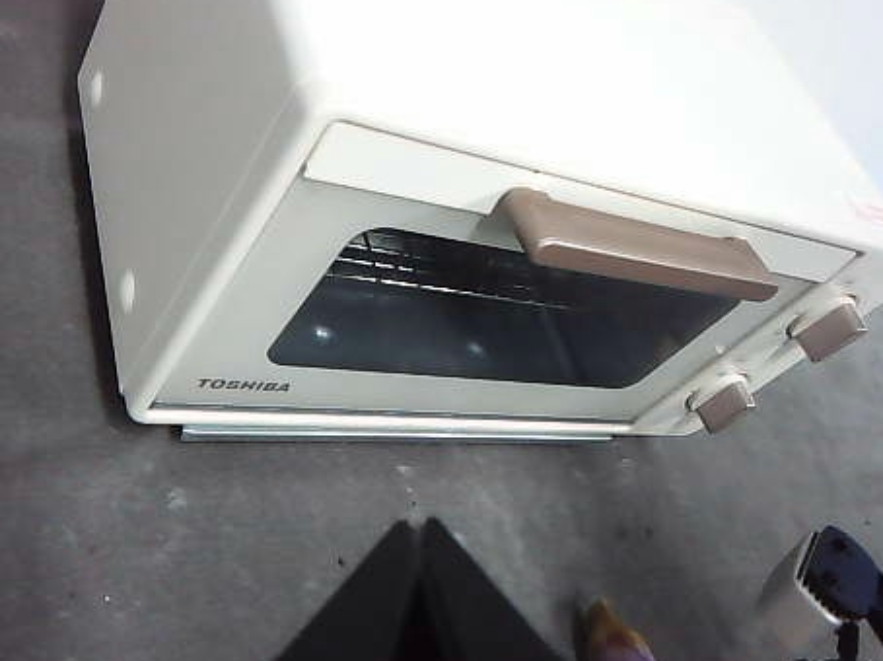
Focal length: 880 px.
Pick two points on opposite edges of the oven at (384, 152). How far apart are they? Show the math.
True size ≈ 38.6 cm
Opposite edges: (88, 152), (848, 152)
Size in pixels = 848 - 88 = 760 px
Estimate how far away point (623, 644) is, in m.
0.437
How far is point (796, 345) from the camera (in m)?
0.487
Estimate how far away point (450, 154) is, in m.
0.275
